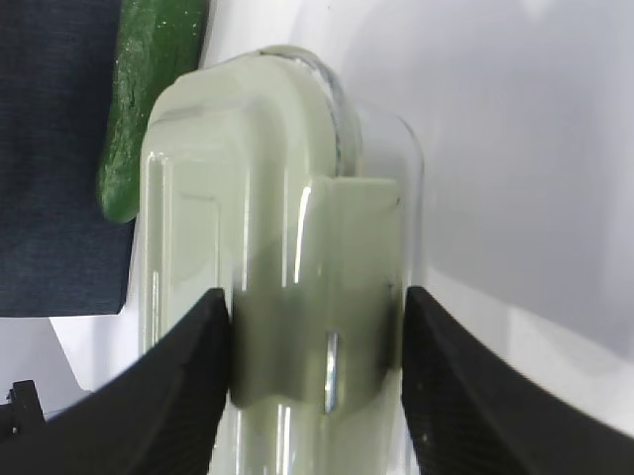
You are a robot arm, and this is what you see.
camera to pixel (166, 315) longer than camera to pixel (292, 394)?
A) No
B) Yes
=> B
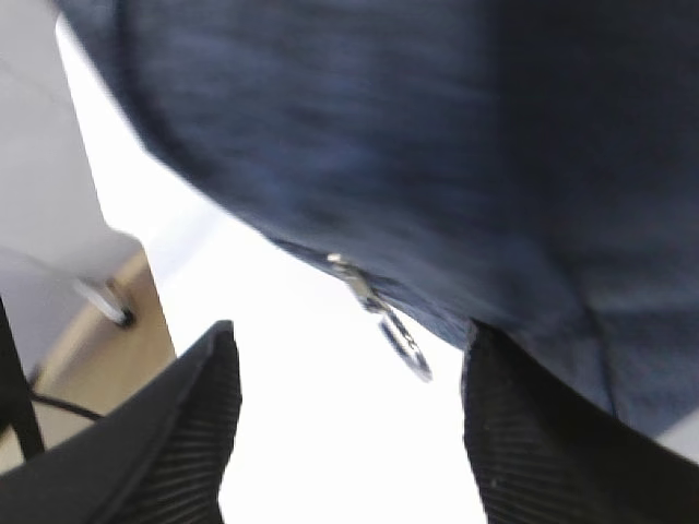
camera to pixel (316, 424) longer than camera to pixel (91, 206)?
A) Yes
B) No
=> B
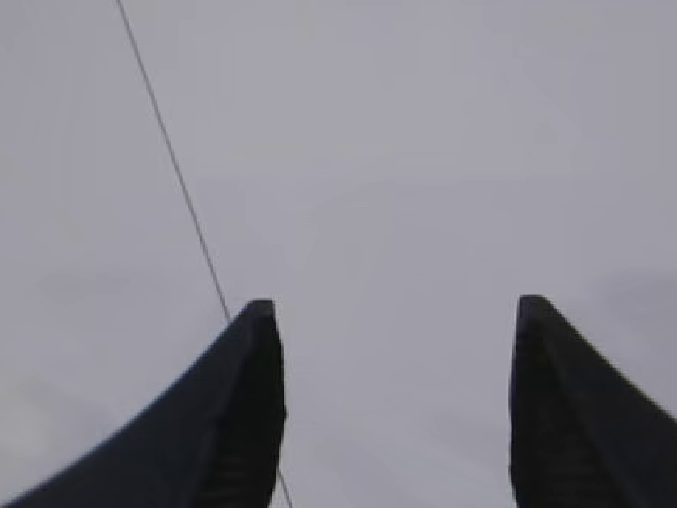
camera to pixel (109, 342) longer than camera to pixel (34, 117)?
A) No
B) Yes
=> B
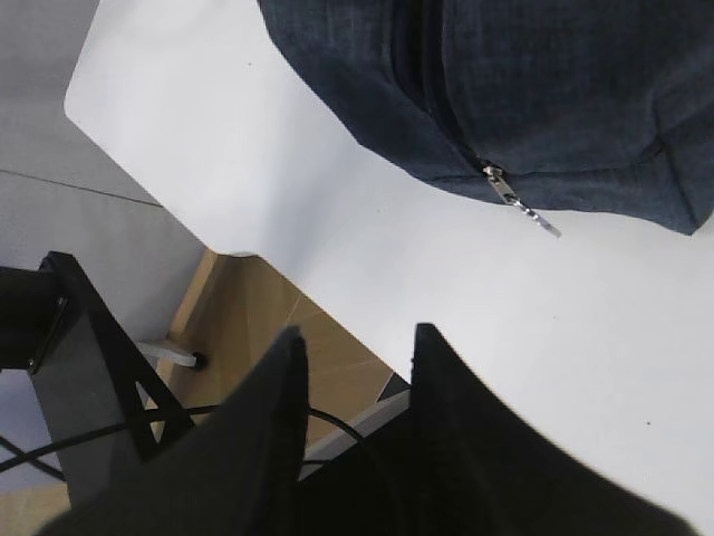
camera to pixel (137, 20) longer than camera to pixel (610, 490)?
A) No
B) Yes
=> B
